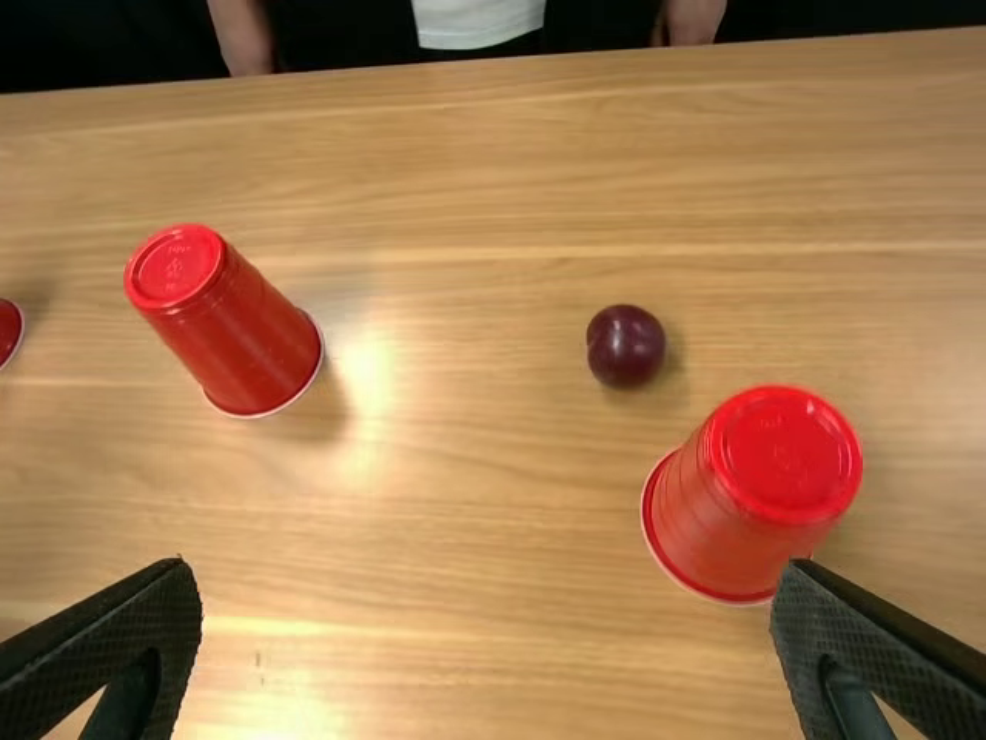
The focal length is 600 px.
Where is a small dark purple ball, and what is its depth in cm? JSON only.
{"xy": [627, 344], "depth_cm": 36.3}
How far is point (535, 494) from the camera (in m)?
0.371
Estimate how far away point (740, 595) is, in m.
0.323
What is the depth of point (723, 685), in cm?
31.0
